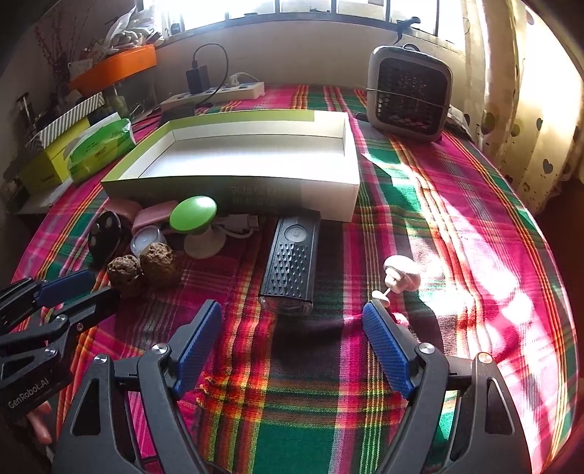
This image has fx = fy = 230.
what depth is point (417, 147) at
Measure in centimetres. 22.8 cm
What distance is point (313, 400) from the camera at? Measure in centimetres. 8.4 cm
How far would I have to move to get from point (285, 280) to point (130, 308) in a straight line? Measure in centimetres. 10.2 cm
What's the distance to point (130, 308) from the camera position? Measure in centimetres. 11.1 cm
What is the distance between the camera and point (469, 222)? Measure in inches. 5.8 in
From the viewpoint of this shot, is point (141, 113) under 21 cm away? no
